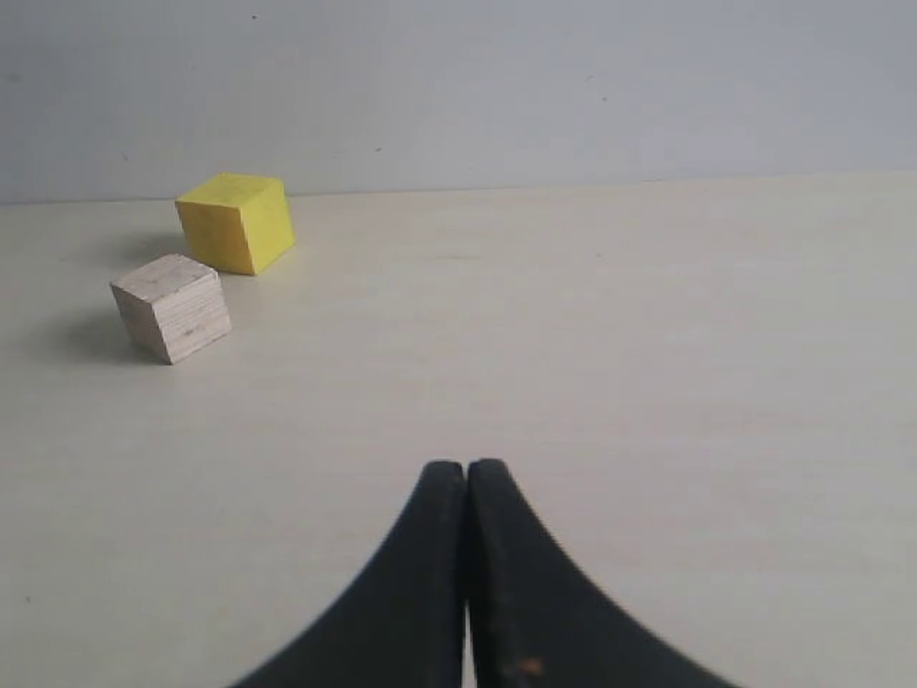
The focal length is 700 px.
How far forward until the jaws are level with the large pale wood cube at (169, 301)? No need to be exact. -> 33 centimeters
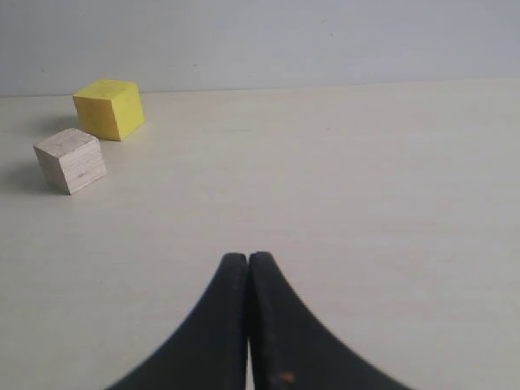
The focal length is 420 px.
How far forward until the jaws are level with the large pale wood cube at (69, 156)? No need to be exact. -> 33 centimeters
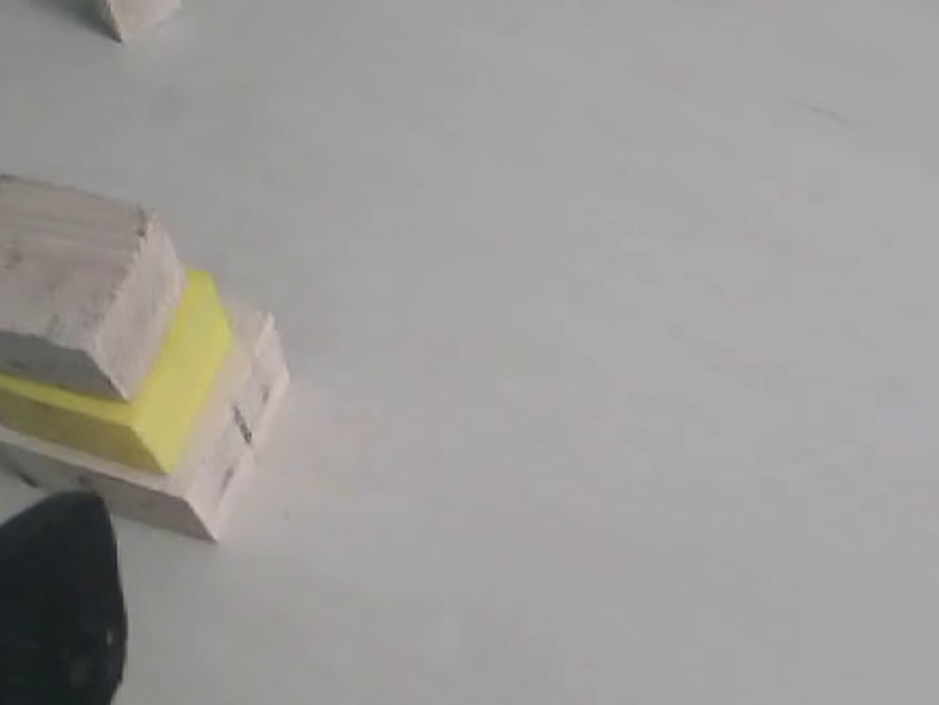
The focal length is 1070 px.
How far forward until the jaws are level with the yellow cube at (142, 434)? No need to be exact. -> 22 centimeters
